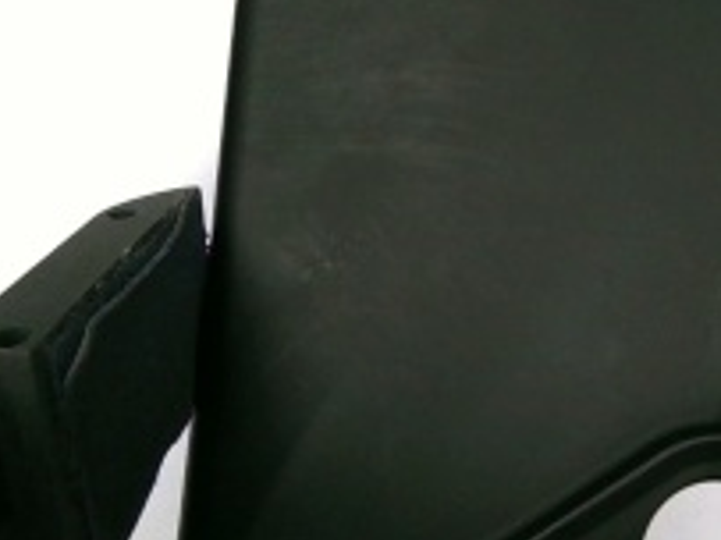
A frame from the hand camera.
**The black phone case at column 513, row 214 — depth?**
3.4 inches

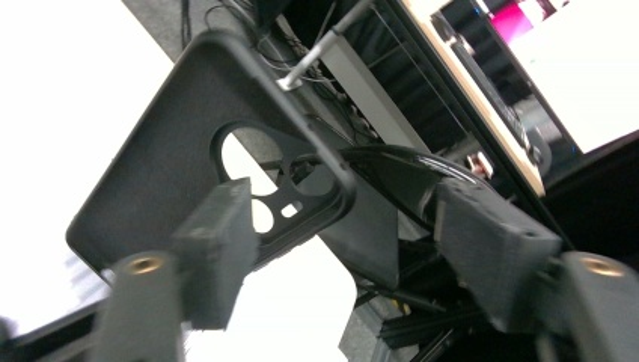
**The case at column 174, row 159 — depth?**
5.5 inches

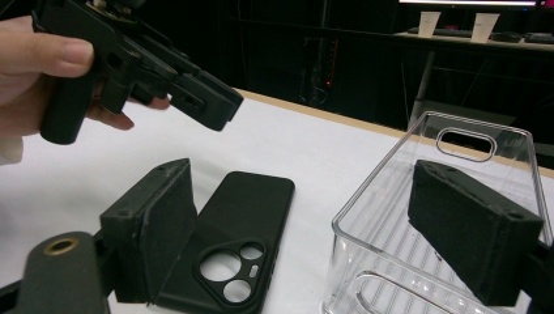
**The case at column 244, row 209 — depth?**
10.3 inches

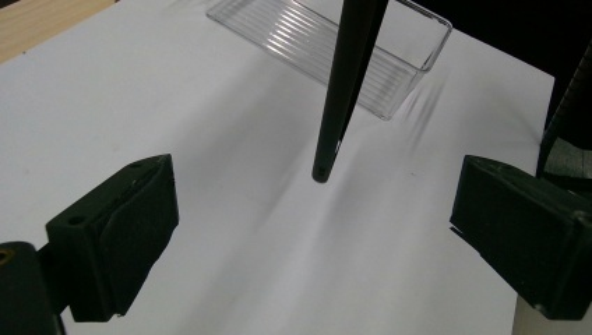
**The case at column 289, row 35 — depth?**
14.5 inches

